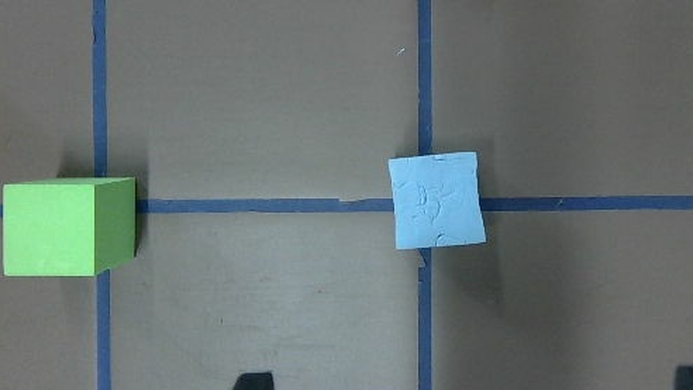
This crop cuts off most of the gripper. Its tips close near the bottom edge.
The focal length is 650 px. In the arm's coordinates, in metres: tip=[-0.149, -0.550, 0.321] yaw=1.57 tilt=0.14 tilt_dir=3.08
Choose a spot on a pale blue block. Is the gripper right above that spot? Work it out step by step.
Pale blue block: pixel (435, 187)
Going straight down, the gripper lands at: (439, 249)
Error right in the picture ≈ -0.002 m
Error up in the picture ≈ 0.041 m
Picture right, in the arm's axes = (cos(yaw), sin(yaw)) = (cos(1.57), sin(1.57)) = (0.001, 1.000)
Picture up, in the arm's axes = (-sin(yaw), cos(yaw)) = (-1.000, 0.001)
Move = error right × picture right + error up × picture up = -0.002 × (0.001, 1.000) + 0.041 × (-1.000, 0.001) = (-0.041, -0.002) m
New position = tip + move = (-0.149, -0.550) + (-0.041, -0.002) = (-0.190, -0.552) m
Length of the move = √((-0.041)² + (-0.002)²) = 0.041 m
Lined up (within 0.02 m)? 0.041 ≥ 0.02, so no
